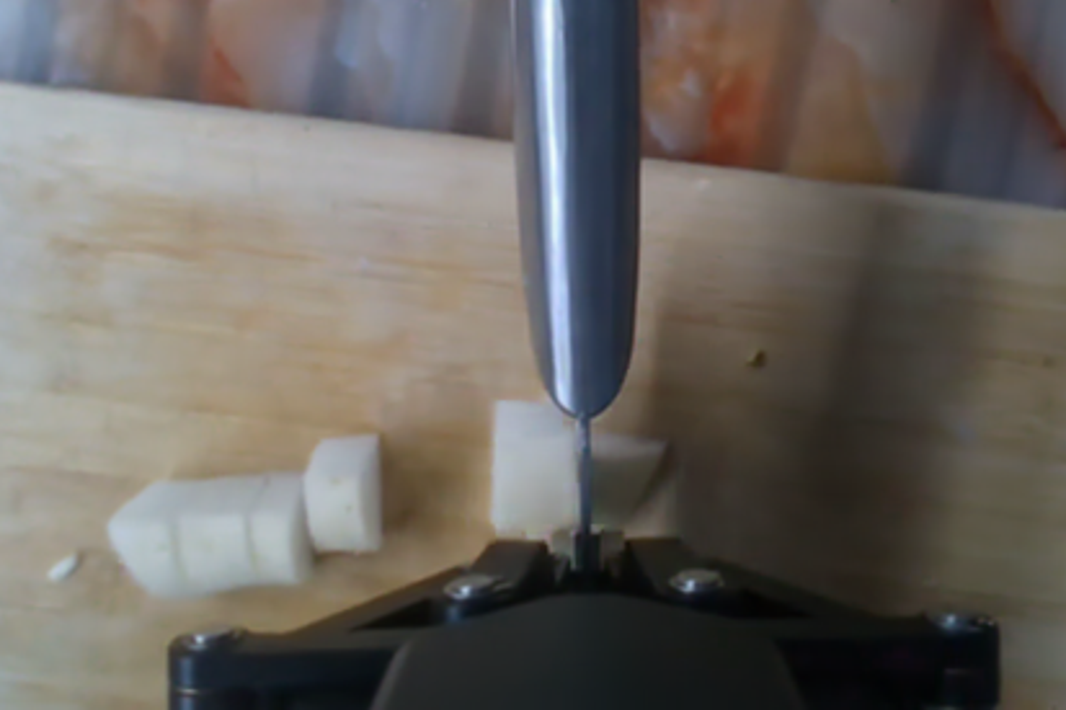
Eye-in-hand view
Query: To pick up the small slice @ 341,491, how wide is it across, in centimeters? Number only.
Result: 2
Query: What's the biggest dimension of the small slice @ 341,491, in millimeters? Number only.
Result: 27
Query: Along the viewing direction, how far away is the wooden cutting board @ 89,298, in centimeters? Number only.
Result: 30
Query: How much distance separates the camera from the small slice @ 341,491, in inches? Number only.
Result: 11
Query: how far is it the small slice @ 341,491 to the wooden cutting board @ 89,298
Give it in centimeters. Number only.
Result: 9
